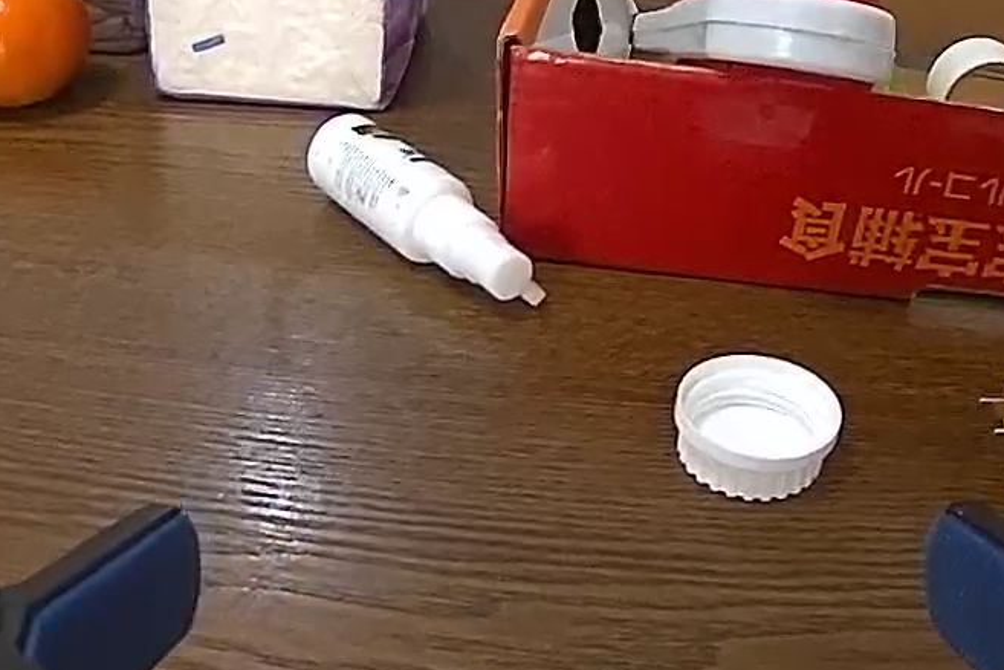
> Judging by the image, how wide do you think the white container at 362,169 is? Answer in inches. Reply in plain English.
A gripper closing on the white container at 362,169 needs an opening of about 1.1 inches.
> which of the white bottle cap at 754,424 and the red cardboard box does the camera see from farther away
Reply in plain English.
Between the white bottle cap at 754,424 and the red cardboard box, the one lying at greater depth is the red cardboard box.
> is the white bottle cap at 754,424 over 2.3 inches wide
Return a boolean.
false
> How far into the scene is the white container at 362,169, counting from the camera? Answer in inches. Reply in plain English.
From where the picture was taken, the white container at 362,169 is about 14.2 inches away.
